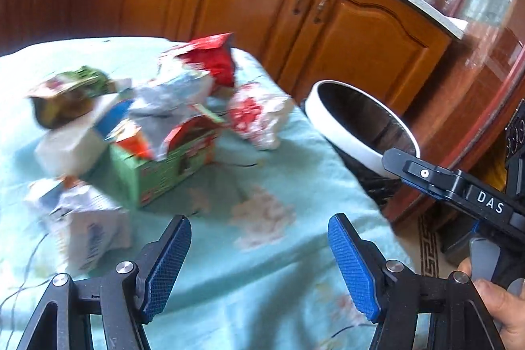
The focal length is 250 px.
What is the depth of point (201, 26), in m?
0.840
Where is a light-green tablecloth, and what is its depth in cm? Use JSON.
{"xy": [256, 279], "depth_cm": 17.3}
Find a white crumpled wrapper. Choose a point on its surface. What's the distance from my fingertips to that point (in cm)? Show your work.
Where the fingertips would meet: pixel (257, 214), depth ≈ 13.1 cm
White crumpled wrapper: pixel (256, 117), depth ≈ 25.6 cm
Forward = object depth − fingertip depth = 25.6 − 13.1 = 12.5 cm
Right of the fingertips ≈ -0.2 cm
Down from the fingertips ≈ -6.9 cm
Distance = √(forward² + right² + down²) = √(12.5² + (-0.2)² + (-6.9)²) = 14.3 cm
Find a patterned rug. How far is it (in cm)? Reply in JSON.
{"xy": [429, 252], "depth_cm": 95.2}
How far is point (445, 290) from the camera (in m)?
0.057
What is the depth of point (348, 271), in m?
0.088
